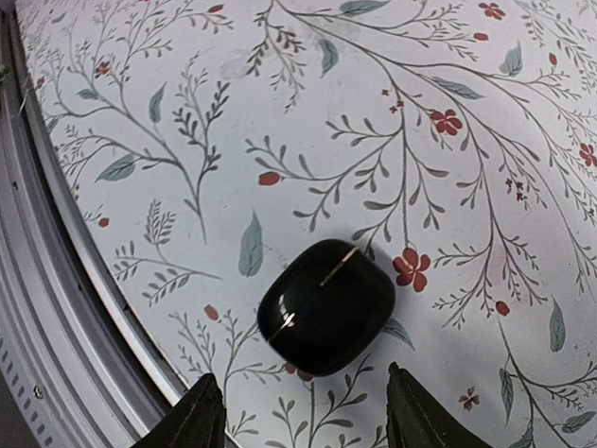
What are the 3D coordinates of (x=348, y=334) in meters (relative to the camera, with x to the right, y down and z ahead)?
(0.019, 0.041, 0.115)

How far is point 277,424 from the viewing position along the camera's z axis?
0.13 meters

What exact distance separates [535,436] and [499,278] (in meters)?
0.09

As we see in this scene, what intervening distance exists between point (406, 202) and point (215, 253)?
3.63 inches

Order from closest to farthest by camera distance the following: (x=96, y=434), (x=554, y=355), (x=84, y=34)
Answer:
(x=554, y=355) < (x=96, y=434) < (x=84, y=34)

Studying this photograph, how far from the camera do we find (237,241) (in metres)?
0.15

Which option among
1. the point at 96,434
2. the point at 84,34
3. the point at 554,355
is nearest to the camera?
the point at 554,355

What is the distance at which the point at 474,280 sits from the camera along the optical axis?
0.13m

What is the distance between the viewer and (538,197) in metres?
0.13

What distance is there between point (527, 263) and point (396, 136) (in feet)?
0.29

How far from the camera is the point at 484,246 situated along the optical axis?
130 millimetres

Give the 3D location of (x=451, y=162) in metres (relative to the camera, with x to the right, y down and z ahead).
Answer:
(0.072, -0.029, 0.138)

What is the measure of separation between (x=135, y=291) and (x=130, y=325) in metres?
0.02

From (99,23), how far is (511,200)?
326 mm

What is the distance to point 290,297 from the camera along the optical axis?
119mm

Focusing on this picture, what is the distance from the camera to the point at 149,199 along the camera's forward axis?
16.3cm

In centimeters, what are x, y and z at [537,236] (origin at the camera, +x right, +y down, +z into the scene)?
(11.4, 0.6, 12.5)

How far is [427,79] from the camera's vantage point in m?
0.15

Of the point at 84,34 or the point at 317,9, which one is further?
the point at 84,34

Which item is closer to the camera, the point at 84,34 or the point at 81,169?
the point at 81,169

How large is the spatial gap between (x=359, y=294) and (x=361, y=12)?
0.514ft

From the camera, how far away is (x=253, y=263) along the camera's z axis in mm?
147

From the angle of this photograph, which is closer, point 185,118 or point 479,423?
point 479,423
